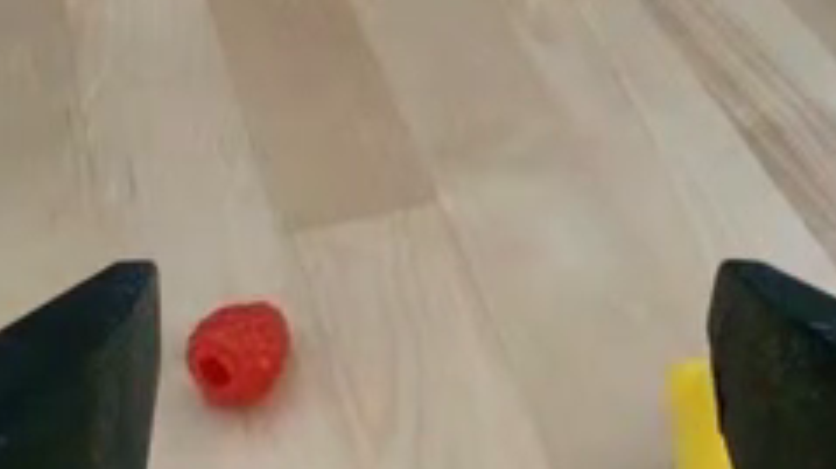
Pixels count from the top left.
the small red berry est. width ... 24 millimetres
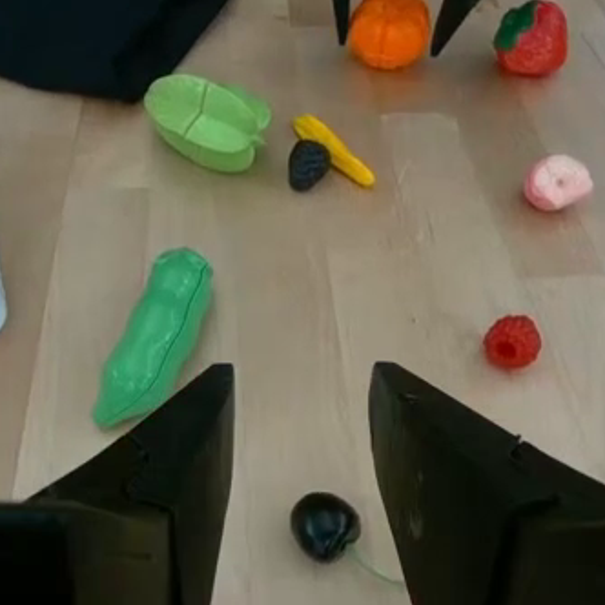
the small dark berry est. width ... 23 millimetres
